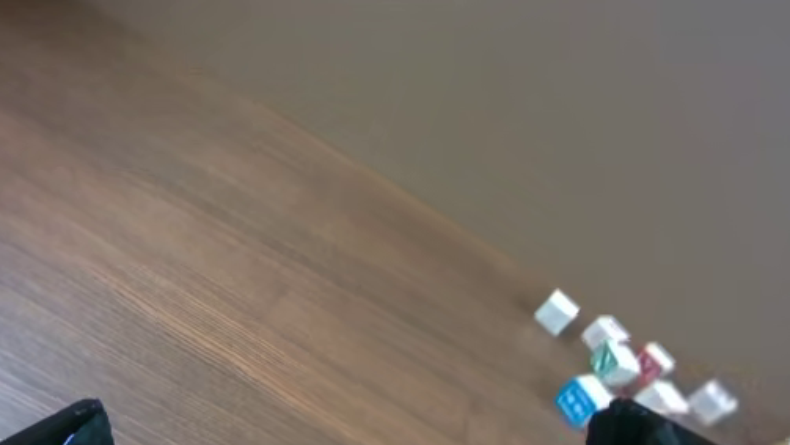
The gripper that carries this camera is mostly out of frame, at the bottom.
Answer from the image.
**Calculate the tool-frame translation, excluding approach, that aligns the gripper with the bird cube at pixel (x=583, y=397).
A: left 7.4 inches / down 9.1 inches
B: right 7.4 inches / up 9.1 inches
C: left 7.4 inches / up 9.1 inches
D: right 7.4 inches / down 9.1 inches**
D

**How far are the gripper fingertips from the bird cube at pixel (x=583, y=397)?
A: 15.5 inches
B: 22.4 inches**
A

